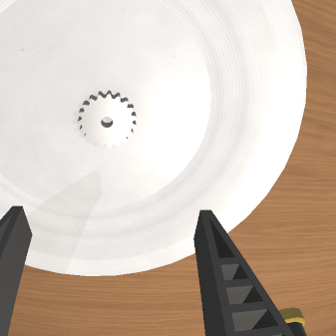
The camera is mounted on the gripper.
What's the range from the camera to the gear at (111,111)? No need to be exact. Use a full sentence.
From the lens, the gear at (111,111) is about 6 in away.
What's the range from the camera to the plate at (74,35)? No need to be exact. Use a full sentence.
From the lens, the plate at (74,35) is about 6 in away.
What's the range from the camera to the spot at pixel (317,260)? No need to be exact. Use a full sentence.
From the lens, the spot at pixel (317,260) is about 12 in away.
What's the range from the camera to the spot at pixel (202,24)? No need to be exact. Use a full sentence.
From the lens, the spot at pixel (202,24) is about 6 in away.
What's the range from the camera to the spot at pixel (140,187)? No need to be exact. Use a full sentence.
From the lens, the spot at pixel (140,187) is about 8 in away.
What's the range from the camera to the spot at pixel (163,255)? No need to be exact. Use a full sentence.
From the lens, the spot at pixel (163,255) is about 9 in away.
